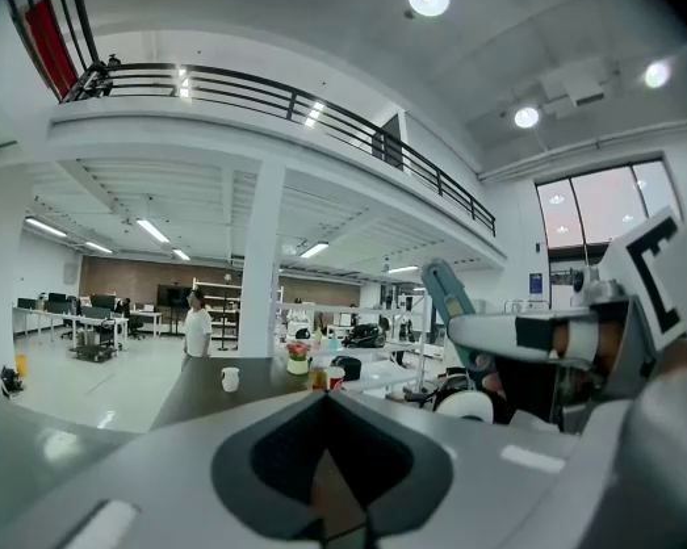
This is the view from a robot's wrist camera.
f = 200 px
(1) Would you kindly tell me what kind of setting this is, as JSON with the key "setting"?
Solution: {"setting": "indoor workshop or lab"}
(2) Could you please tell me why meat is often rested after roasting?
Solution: Resting helps the meat hold on to its juices when it is carved.
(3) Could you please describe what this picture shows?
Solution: It is a wide-angle view of a bright indoor workspace with a railed upper level, a robot arm on the right, desks in the background and a person standing on the left.
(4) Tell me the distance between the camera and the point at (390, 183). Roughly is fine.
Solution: 217 centimetres
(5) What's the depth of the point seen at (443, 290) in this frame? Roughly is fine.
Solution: 16 centimetres
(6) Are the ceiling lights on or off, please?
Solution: The ceiling lights are on.
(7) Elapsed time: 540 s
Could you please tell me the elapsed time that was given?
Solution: The elapsed time given is 540 s.
